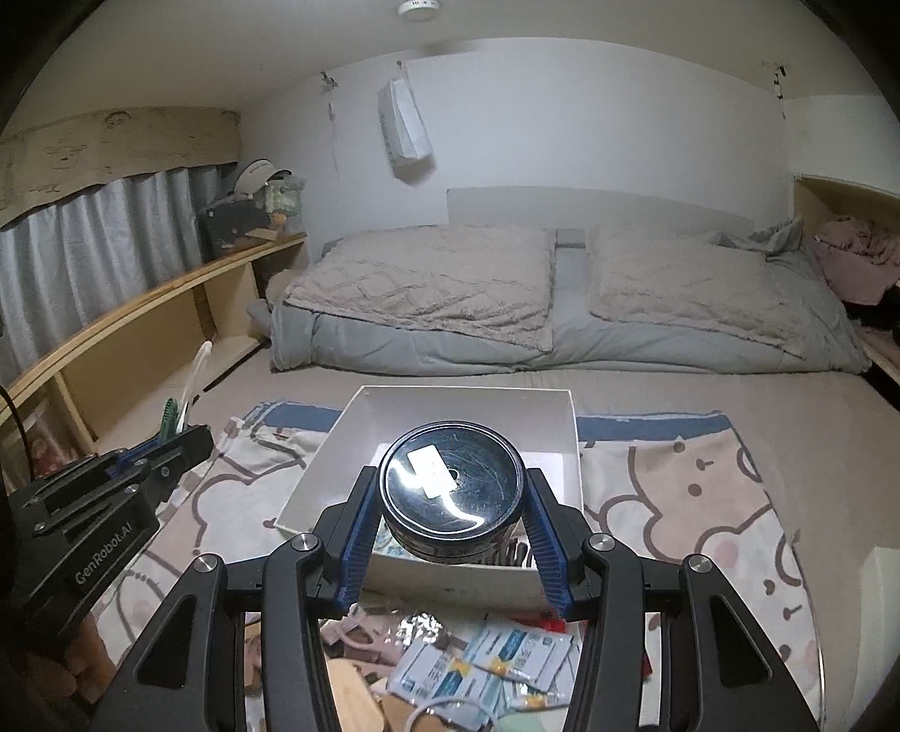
The black round tin at 460,525 width?
4.3 cm
Depth estimate for the box at 535,420, please.
48.5 cm
The box at 535,420 is how far from the black round tin at 460,525?
40.8 cm
